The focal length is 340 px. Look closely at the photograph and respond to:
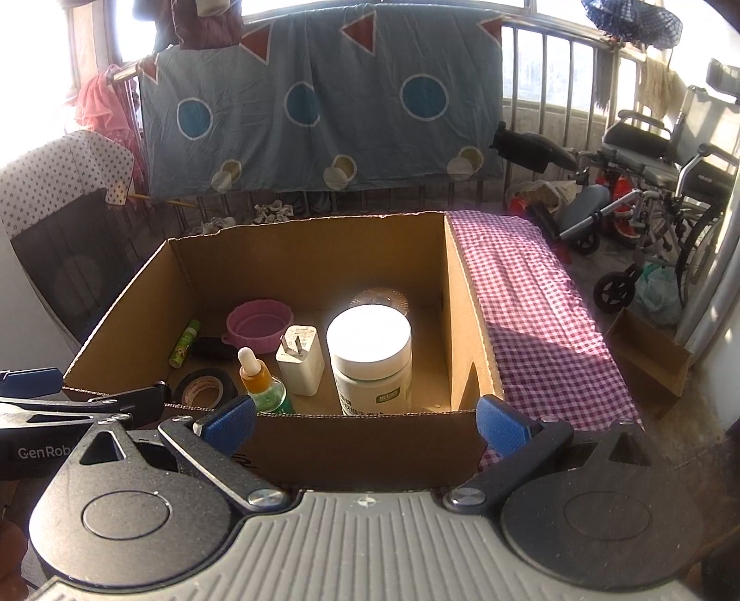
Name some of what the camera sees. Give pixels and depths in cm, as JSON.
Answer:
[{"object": "tall white plastic bottle", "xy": [370, 358], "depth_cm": 18.2}]

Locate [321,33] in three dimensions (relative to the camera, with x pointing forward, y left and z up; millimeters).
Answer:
(1015, 179, 1105)

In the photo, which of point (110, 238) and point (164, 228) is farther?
point (164, 228)

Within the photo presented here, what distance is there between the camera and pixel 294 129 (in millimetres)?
1282

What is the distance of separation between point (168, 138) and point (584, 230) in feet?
5.566

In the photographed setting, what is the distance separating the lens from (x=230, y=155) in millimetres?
1352

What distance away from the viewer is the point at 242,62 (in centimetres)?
108.0

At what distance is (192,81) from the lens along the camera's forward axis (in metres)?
1.108

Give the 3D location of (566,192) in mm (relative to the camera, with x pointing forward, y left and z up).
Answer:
(1205, -828, 511)

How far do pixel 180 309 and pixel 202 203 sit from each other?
1.464 m

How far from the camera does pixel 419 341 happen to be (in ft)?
1.063

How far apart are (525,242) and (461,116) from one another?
1085mm

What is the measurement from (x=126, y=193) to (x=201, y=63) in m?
0.648

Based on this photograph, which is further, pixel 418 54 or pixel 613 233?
pixel 613 233

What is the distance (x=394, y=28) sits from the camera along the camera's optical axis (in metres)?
1.000

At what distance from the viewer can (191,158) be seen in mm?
1342

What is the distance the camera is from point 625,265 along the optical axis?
1121 millimetres

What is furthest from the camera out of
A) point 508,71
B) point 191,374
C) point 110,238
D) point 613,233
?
point 613,233
